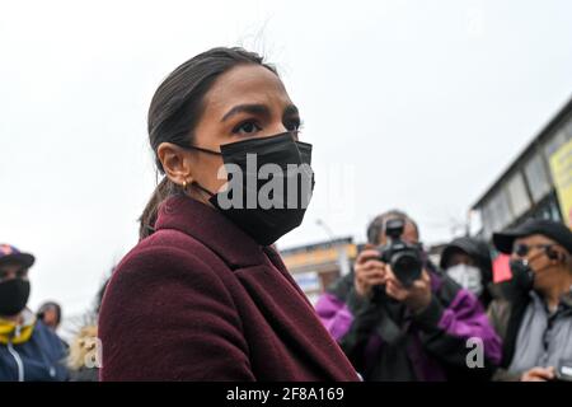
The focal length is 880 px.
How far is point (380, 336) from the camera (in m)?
2.112
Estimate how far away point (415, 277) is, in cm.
206.1
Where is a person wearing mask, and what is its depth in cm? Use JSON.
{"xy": [219, 239], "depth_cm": 121.1}
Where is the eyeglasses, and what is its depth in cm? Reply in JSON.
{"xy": [528, 247], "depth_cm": 220.6}
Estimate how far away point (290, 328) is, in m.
1.184
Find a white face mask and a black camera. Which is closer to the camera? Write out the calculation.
White face mask: pixel (467, 277), depth ≈ 269.4 cm
Black camera: pixel (401, 253), depth ≈ 206.3 cm
Comparison: 206.3 < 269.4
Closer to the camera: black camera
